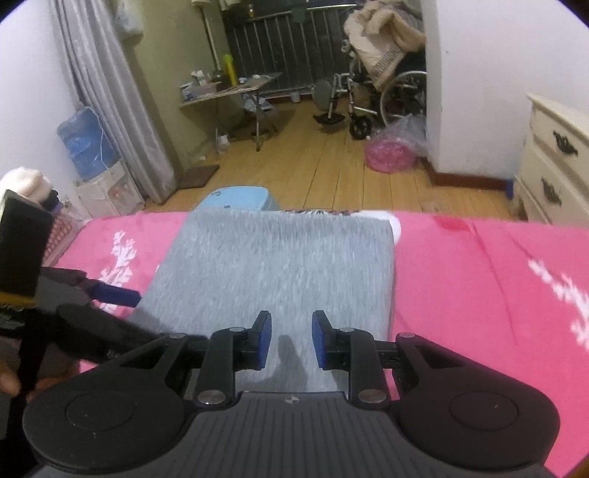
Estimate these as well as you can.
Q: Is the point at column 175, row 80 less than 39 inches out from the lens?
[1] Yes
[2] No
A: 2
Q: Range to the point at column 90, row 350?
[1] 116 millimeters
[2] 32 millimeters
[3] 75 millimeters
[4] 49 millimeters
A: 1
